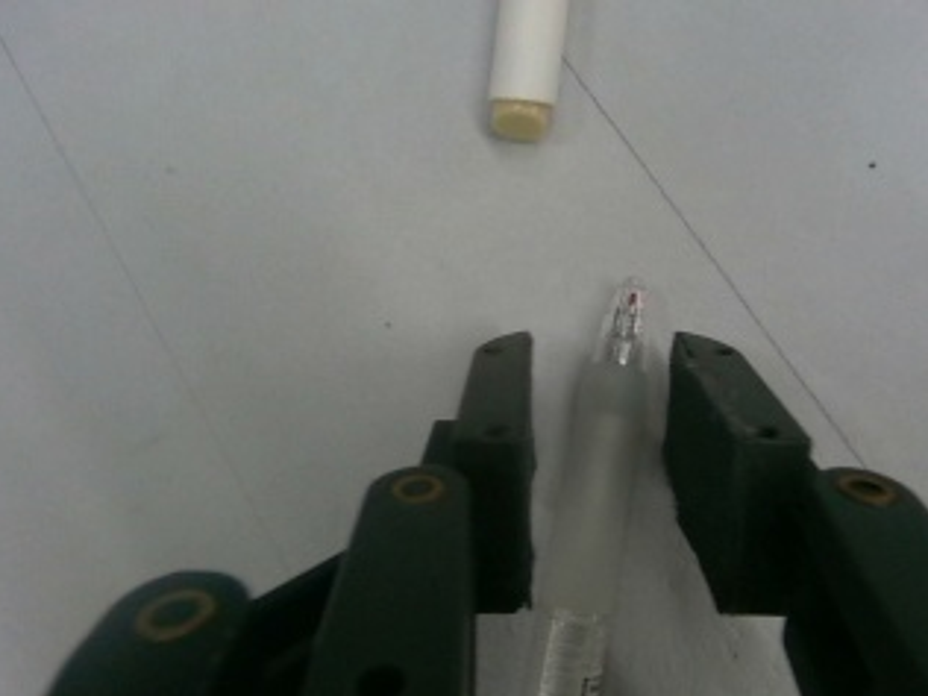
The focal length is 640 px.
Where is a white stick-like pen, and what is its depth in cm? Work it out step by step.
Location: (530, 30)
Opposite edges: (495, 65), (559, 72)
Size in pixels = √((559 - 495)² + (72 - 65)²) = 64 px
Actual size ≈ 1.1 cm
Distance from the camera = focal length × actual size / size in pixels = 640 × 1.1 / 64 = 11.0 cm
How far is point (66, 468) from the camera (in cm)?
11.1
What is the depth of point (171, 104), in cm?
12.3
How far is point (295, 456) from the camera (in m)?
0.111
